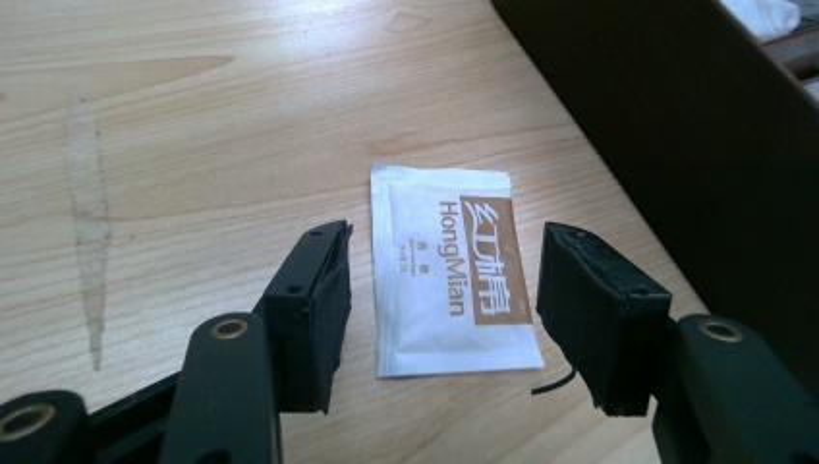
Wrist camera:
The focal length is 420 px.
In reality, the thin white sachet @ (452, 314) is 4.8 centimetres wide.
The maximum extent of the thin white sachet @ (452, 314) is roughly 6.9 centimetres.
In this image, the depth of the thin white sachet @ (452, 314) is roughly 12.9 centimetres.
